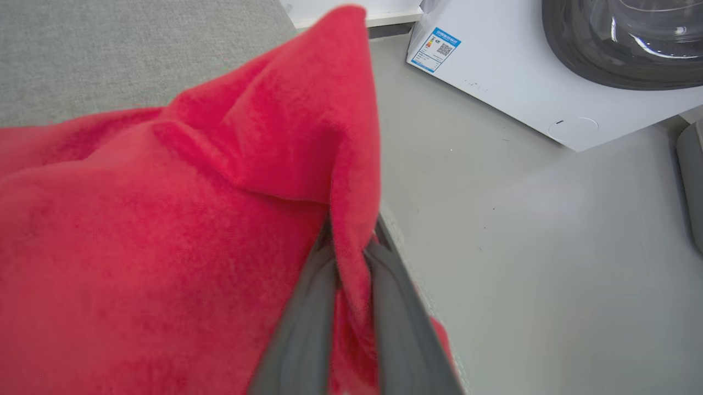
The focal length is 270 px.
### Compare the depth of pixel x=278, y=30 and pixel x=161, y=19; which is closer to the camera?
pixel x=161, y=19

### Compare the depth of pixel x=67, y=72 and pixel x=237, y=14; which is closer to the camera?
pixel x=67, y=72

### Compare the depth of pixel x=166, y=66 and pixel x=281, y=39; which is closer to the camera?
pixel x=166, y=66

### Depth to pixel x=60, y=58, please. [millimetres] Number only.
136

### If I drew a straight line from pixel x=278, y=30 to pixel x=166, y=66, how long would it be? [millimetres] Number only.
91

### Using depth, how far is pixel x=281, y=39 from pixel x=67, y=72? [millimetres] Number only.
134

